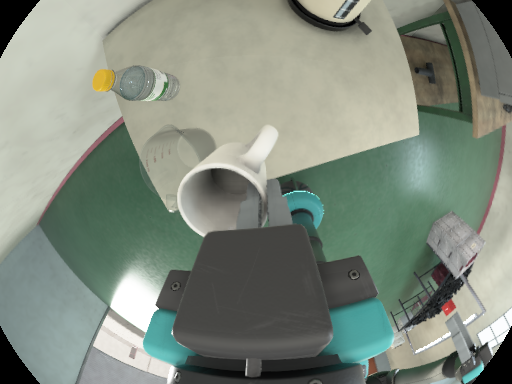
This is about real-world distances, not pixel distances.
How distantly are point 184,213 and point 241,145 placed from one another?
3.83 inches

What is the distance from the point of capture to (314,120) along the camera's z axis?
353 millimetres

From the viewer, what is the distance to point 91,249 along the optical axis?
6.485ft

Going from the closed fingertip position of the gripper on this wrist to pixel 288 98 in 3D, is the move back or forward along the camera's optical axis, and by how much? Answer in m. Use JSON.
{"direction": "forward", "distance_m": 0.165}

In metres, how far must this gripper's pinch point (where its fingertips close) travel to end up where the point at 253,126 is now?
0.240

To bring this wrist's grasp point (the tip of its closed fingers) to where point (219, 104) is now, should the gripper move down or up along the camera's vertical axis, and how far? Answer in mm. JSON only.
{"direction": "up", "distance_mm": 186}

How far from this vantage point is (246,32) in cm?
26.4

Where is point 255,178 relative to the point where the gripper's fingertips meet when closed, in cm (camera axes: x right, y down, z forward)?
(-0.8, -0.6, -3.7)

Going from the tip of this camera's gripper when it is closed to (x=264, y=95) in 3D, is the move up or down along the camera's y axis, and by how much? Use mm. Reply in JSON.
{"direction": "up", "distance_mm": 202}

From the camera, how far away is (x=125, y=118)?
1.122 feet

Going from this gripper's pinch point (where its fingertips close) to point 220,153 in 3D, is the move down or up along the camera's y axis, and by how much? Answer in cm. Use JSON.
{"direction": "up", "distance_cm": 3.1}

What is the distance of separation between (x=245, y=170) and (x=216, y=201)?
9.3 cm

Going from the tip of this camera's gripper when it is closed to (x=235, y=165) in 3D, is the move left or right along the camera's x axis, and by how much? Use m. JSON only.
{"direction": "left", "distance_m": 0.023}

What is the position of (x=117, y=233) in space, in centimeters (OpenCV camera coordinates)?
(-181.2, 54.3, 172.9)

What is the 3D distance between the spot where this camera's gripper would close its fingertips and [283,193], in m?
1.014

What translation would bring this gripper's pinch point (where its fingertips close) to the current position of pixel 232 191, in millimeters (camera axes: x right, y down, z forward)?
(-40, 4, 67)

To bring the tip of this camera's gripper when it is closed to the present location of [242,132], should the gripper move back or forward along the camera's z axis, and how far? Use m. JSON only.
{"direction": "forward", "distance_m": 0.201}

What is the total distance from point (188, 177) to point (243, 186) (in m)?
0.107

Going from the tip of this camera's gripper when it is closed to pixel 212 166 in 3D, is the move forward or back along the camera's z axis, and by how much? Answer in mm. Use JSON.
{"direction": "back", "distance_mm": 43}

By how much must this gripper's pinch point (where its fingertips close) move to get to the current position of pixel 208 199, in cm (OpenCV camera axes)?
(-6.3, 1.3, 3.0)
